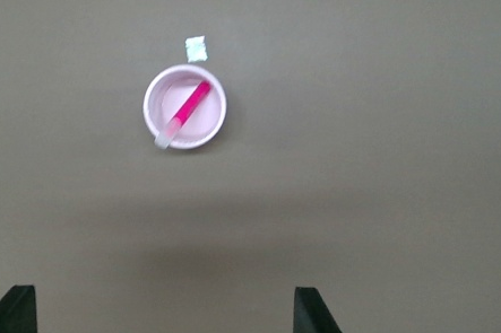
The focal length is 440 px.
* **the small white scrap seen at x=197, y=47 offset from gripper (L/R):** 13 mm to the right
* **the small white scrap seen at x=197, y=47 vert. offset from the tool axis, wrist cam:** 134 mm up
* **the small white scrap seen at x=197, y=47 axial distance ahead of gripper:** 416 mm
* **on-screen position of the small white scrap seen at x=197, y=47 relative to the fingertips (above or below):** above
